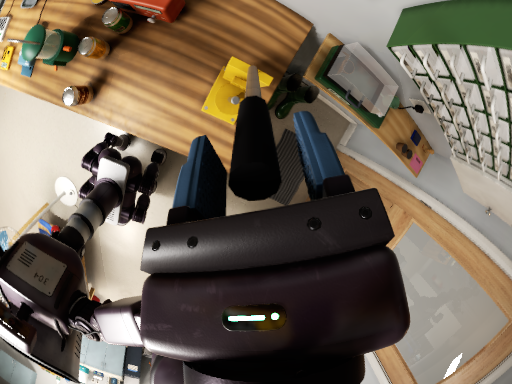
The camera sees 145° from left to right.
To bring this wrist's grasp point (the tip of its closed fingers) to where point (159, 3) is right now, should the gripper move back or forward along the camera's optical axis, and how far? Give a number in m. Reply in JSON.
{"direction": "forward", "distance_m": 0.195}

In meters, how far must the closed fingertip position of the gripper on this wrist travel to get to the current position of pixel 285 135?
1.57

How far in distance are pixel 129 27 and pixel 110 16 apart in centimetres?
10.1

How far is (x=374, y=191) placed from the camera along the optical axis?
0.205 ft

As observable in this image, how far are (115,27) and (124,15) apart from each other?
0.04m

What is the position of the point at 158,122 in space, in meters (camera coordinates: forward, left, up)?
(0.590, 0.323, 0.230)

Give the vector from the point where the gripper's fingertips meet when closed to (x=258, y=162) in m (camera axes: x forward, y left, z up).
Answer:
(-0.033, -0.001, -0.016)

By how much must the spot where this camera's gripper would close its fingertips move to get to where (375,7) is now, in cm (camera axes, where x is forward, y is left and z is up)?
(15.4, -29.1, 42.0)

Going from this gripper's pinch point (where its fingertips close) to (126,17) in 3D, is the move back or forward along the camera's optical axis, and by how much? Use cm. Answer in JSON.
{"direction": "forward", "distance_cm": 22.1}

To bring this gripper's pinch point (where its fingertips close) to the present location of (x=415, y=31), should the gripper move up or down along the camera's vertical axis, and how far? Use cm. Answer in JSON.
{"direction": "up", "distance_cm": 26.4}

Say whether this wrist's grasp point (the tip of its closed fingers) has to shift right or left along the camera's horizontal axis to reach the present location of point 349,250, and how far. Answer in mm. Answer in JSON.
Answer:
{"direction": "right", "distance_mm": 29}

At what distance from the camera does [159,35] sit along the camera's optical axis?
456mm

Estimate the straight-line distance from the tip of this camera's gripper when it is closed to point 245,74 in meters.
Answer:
0.29

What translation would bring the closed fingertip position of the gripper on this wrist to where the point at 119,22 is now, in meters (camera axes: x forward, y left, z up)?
(0.207, 0.389, 0.453)

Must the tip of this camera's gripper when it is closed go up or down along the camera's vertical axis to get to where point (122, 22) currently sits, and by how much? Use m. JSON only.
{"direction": "up", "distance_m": 0.463}

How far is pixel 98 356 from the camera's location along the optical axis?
6.988ft

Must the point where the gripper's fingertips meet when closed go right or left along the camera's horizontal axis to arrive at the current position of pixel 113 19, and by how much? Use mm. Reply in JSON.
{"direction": "left", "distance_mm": 395}

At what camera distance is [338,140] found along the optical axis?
1733 millimetres

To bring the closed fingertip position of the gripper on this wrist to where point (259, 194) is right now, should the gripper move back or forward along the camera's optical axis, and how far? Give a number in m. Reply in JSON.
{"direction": "back", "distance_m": 0.017}
